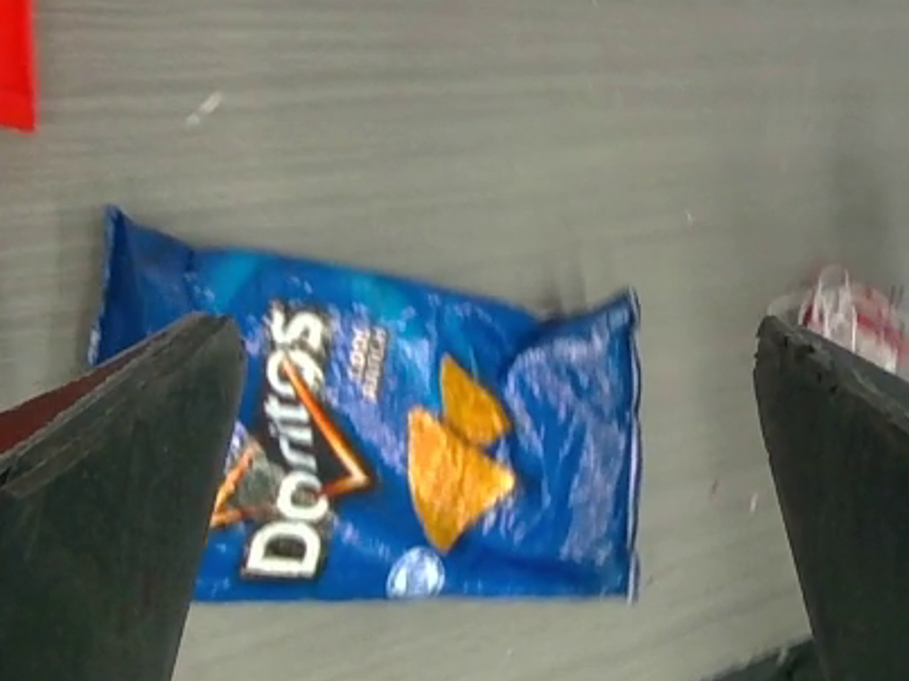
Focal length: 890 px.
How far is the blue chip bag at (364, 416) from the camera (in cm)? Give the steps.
Actual size ≈ 15.8 cm
Opposite edges: (357, 597), (371, 273)
Size in the image = √((371 - 357)² + (597 - 273)²) = 324 px
Depth = focal length · actual size / size in the image = 890 · 15.8 / 324 = 43.4 cm
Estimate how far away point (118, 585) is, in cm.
10.2
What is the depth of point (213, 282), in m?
0.419
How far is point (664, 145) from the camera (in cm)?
58.5
